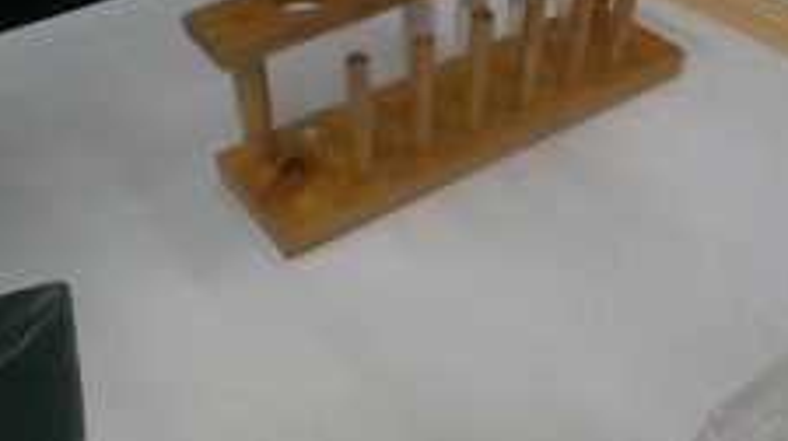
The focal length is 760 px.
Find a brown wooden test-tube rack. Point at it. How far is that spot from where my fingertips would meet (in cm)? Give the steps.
Where the fingertips would meet: at (433, 326), depth ≈ 11.2 cm
Brown wooden test-tube rack: at (327, 173), depth ≈ 33.5 cm
Ahead = object depth - fingertip depth = 33.5 - 11.2 = 22.3 cm
Right of the fingertips ≈ -2.8 cm
Down from the fingertips ≈ -5.1 cm
Distance = √(ahead² + right² + down²) = √(22.3² + (-2.8)² + (-5.1)²) = 23.0 cm
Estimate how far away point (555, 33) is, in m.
0.402
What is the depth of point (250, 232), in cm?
33.3
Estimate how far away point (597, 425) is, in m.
0.262
